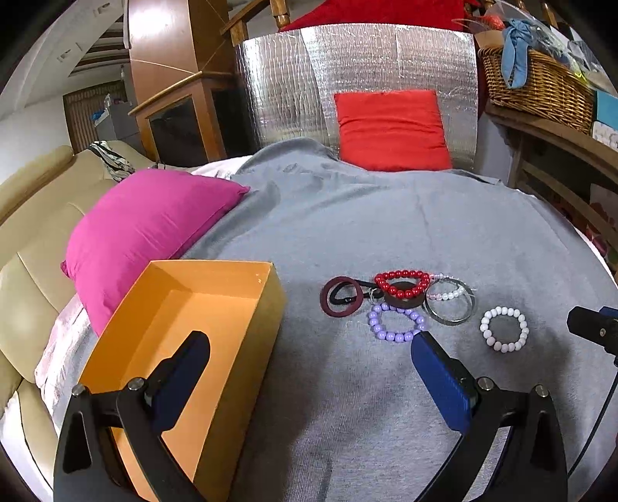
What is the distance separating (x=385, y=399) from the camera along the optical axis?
6.88 inches

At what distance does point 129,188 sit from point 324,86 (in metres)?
0.811

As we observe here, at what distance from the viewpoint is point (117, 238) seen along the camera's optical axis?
11.90 inches

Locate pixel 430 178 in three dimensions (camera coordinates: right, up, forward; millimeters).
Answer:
(327, 231, 543)

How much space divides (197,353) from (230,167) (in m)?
0.653

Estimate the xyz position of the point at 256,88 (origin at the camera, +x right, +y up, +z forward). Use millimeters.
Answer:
(-225, 767, 798)

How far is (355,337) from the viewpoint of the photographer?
234mm

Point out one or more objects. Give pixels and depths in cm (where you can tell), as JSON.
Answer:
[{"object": "maroon ring bangle", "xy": [342, 297]}, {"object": "beige sofa", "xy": [35, 239]}, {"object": "red pillow", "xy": [390, 129], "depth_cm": 69.9}, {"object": "magenta pillow", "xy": [147, 232], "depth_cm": 32.5}, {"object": "open orange box", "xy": [185, 328]}, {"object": "silver bangle", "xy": [450, 305]}]

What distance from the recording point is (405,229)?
1.201 ft

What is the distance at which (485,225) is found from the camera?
0.346 m

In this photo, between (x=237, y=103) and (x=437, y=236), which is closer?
(x=437, y=236)

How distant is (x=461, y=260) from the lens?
11.31 inches

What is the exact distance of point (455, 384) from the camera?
0.202 feet

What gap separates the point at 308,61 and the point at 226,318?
985 mm

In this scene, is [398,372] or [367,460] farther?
[398,372]

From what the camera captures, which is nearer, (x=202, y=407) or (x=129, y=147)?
(x=202, y=407)

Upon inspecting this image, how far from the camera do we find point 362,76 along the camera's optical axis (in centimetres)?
70.1

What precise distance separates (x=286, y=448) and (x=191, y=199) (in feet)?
1.370
